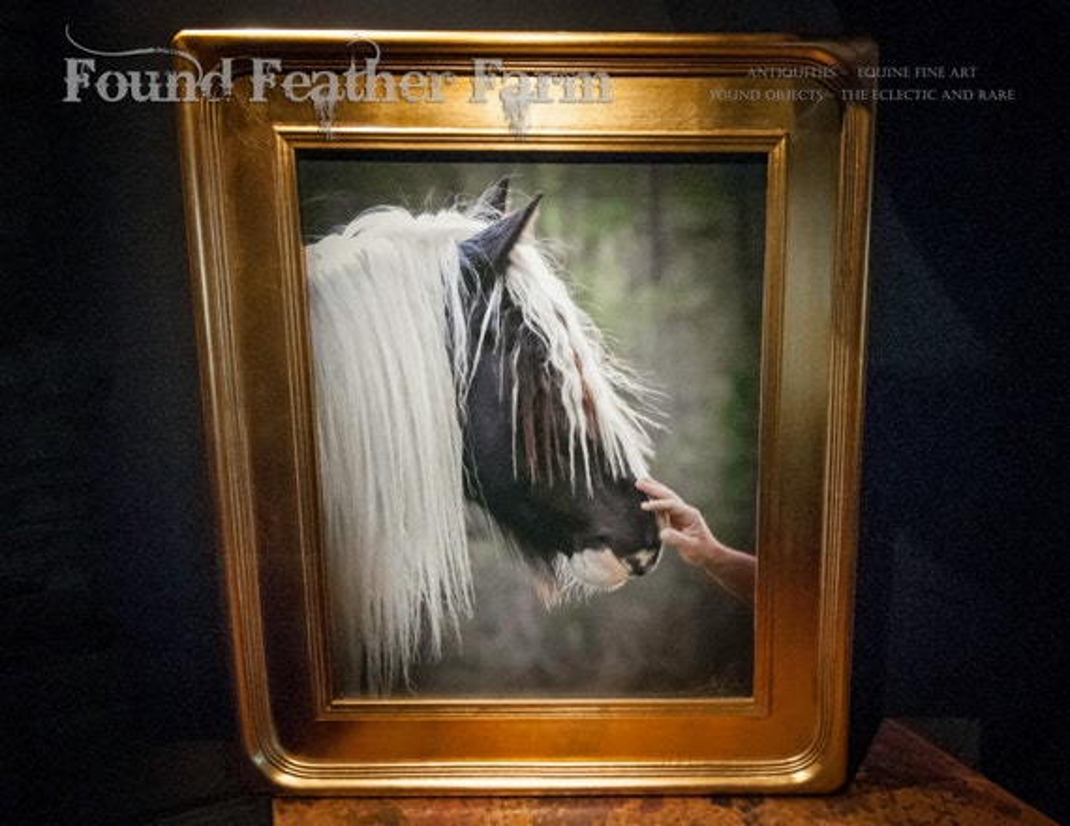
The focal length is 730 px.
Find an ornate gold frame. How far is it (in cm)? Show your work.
Location: (282, 436)
Edges: (485, 36), (586, 791)
Size in the image = sqrt((586 - 485)**2 + (791 - 36)**2) = 762 px
Physical size ~ 70.0 cm
Distance = focal length * physical size / size in the image = 730 * 70.0 / 762 = 67.1 cm
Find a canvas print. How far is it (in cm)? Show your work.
Location: (535, 419)
Edges: (528, 156), (539, 693)
Size in the image = sqrt((539 - 528)**2 + (693 - 156)**2) = 537 px
Physical size ~ 50.6 cm
Distance = focal length * physical size / size in the image = 730 * 50.6 / 537 = 68.8 cm
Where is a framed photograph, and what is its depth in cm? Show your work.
Location: (534, 402)
Edges: (483, 36), (584, 791)
Size in the image = sqrt((584 - 483)**2 + (791 - 36)**2) = 762 px
Physical size ~ 71.1 cm
Distance = focal length * physical size / size in the image = 730 * 71.1 / 762 = 68.1 cm
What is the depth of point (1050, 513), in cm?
73.5
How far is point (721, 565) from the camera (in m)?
0.716
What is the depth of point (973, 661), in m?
0.767
